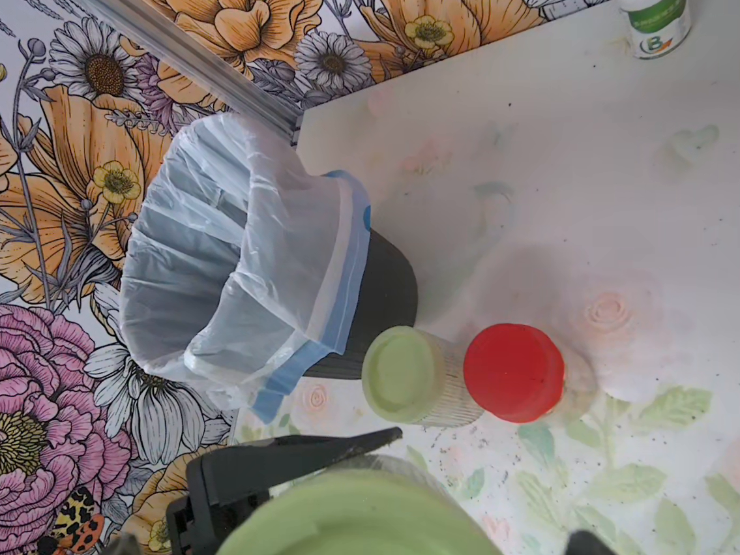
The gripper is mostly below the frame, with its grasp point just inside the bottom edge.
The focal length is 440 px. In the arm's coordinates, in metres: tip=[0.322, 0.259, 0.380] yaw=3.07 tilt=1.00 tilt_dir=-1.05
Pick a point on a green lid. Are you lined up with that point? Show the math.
Green lid: pixel (405, 374)
Spot straight below the gripper: (354, 551)
Offset right in the picture ≈ -0.148 m, after correcting for the viewing angle (in raw pixels, the point is right of the landing spot)
Offset up in the picture ≈ 0.082 m
Picture right, in the arm's axes = (cos(yaw), sin(yaw)) = (cos(3.07), sin(3.07)) = (-0.997, 0.072)
Picture up, in the arm's axes = (-sin(yaw), cos(yaw)) = (-0.072, -0.997)
Move = offset right × picture right + offset up × picture up = -0.148 × (-0.997, 0.072) + 0.082 × (-0.072, -0.997) = (0.142, -0.092) m
New position = tip + move = (0.322, 0.259) + (0.142, -0.092) = (0.464, 0.167) m
Distance to move = √(0.142² + (-0.092)²) = 0.169 m
Lined up (within 0.02 m)? 0.169 ≥ 0.02, so no
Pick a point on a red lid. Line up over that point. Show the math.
Red lid: pixel (516, 371)
Spot straight below the gripper: (354, 551)
Offset right in the picture ≈ -0.052 m, after correcting for the viewing angle (in raw pixels, the point is right of the landing spot)
Offset up in the picture ≈ 0.073 m
Picture right, in the arm's axes = (cos(yaw), sin(yaw)) = (cos(3.07), sin(3.07)) = (-0.997, 0.072)
Picture up, in the arm's axes = (-sin(yaw), cos(yaw)) = (-0.072, -0.997)
Move = offset right × picture right + offset up × picture up = -0.052 × (-0.997, 0.072) + 0.073 × (-0.072, -0.997) = (0.047, -0.077) m
New position = tip + move = (0.322, 0.259) + (0.047, -0.077) = (0.369, 0.182) m
Distance to move = √(0.047² + (-0.077)²) = 0.090 m
Lined up to begin with (within 0.02 m)? 0.090 ≥ 0.02, so no
